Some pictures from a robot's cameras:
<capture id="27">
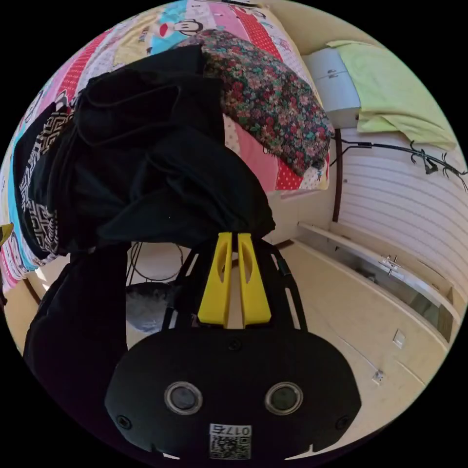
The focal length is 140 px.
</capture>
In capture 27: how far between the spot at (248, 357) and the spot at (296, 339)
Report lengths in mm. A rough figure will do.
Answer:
Roughly 21 millimeters
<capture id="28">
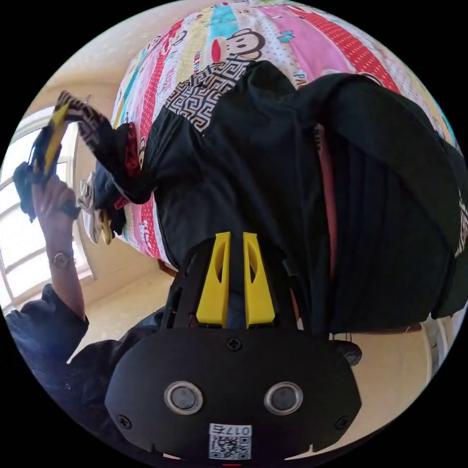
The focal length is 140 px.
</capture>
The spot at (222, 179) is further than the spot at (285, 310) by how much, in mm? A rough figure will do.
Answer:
Roughly 145 millimeters
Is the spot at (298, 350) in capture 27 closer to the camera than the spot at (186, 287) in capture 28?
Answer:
Yes
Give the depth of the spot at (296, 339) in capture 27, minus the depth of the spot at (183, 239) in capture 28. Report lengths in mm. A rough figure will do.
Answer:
-242 millimeters
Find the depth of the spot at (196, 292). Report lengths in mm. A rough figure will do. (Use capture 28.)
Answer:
Roughly 70 millimeters
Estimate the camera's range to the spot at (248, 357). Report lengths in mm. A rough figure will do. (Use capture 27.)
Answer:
Roughly 39 millimeters
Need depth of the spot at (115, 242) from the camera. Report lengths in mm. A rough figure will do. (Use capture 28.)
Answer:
Roughly 1056 millimeters
